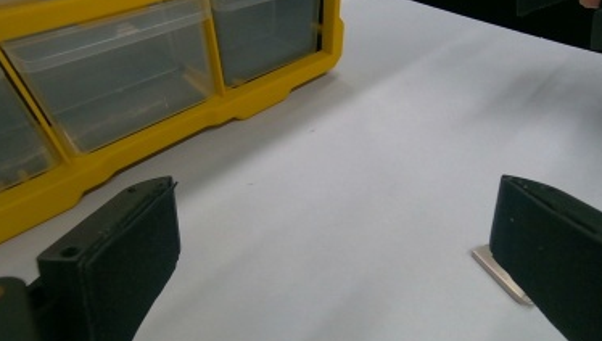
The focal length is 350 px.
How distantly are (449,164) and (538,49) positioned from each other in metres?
0.255

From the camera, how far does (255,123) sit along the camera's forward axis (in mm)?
300

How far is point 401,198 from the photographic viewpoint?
0.240 meters

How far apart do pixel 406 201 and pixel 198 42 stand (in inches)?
7.26

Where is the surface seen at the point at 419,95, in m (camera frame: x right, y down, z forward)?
(0.113, -0.072, 0.334)

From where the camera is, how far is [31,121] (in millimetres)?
200

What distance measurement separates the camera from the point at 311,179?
0.827ft

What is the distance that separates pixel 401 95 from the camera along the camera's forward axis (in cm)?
33.4

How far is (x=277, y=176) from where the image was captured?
0.835ft

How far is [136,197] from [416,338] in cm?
15.3

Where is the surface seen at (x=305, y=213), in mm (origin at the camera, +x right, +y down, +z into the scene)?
(3, 28, 230)

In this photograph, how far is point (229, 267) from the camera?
201 millimetres

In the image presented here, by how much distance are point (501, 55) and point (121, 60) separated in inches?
15.18

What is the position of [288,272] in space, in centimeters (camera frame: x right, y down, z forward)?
(-0.7, 5.8, 19.9)

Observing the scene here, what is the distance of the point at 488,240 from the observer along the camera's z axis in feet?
0.706

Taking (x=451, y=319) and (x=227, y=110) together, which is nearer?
(x=451, y=319)

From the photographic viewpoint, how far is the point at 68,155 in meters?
0.223

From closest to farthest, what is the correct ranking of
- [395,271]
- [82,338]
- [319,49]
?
1. [82,338]
2. [395,271]
3. [319,49]

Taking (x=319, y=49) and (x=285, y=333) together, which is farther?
(x=319, y=49)

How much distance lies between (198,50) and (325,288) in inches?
7.34

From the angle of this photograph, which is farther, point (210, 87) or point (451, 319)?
point (210, 87)

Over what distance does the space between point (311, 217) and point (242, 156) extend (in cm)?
7.9

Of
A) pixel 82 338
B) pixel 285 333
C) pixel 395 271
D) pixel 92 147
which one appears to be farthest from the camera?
pixel 92 147
